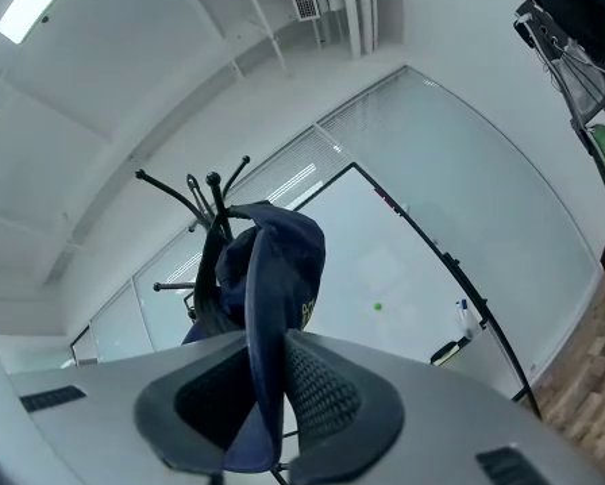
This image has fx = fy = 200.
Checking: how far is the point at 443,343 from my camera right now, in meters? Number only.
0.673
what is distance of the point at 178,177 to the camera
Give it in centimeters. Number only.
169.3
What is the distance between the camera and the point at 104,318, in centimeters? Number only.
153.6
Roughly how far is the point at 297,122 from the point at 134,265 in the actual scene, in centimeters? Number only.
197.4
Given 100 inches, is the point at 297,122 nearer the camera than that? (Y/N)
Y
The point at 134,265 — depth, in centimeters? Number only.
155.5
